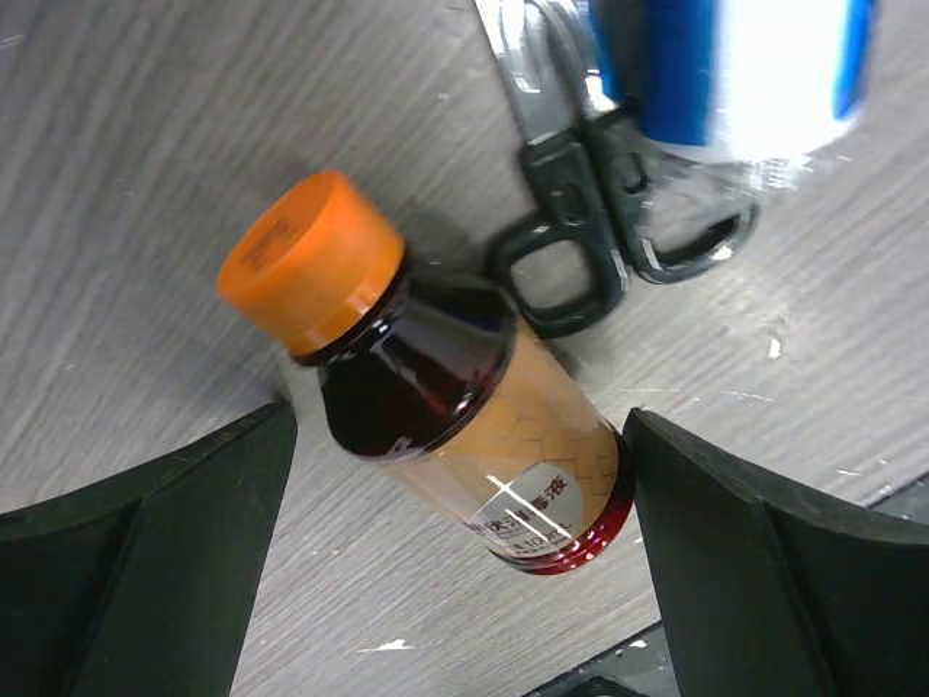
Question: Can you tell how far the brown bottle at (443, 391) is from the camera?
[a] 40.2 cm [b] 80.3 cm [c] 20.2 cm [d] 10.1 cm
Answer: [d]

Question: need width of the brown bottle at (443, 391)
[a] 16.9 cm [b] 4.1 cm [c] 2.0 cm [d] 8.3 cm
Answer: [b]

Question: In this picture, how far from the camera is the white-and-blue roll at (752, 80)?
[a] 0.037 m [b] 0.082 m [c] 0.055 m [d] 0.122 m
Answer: [b]

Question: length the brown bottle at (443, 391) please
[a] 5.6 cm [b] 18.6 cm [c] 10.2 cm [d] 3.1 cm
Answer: [c]

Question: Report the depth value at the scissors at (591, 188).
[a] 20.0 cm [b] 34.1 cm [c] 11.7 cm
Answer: [c]

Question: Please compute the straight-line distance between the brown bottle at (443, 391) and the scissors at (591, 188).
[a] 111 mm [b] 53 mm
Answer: [b]

